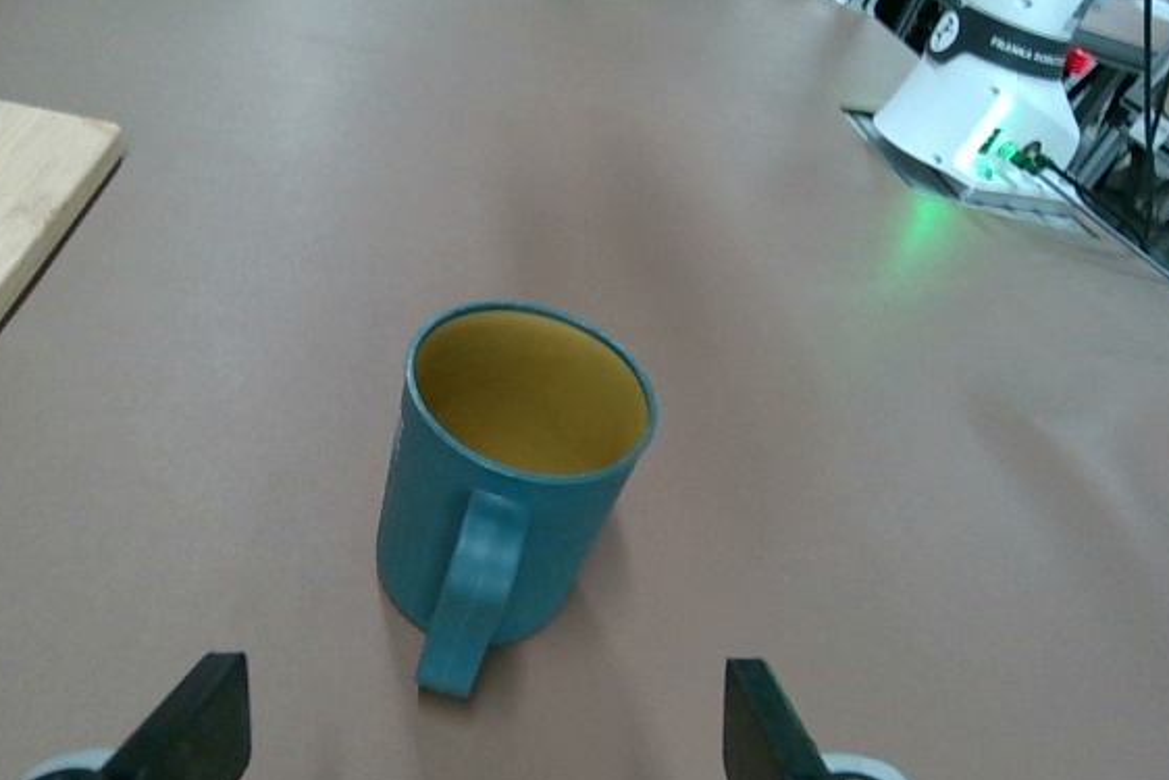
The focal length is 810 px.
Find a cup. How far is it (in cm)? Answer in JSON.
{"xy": [527, 410], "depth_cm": 30.1}
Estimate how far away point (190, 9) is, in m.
0.64
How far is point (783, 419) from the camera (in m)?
0.44
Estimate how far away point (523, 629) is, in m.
0.28
